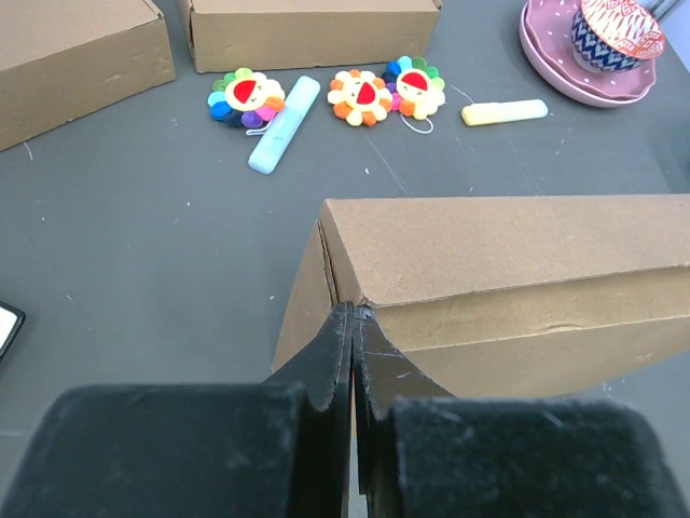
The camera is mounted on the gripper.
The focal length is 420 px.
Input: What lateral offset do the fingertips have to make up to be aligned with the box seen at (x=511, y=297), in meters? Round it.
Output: 0.06 meters right.
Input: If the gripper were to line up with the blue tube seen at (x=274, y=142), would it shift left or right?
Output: Left.
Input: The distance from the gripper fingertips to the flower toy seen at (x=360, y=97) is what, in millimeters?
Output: Approx. 331 millimeters.
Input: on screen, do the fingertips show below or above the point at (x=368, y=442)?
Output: Above.
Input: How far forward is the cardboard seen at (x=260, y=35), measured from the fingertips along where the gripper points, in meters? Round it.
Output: Approx. 0.33 meters.
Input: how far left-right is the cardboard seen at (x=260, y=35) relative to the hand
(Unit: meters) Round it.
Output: 0.09 meters left.
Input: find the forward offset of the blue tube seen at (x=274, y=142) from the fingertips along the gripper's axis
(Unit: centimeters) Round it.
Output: Approx. 24 centimeters.
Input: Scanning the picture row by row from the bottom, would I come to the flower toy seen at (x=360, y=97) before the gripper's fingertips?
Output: No.
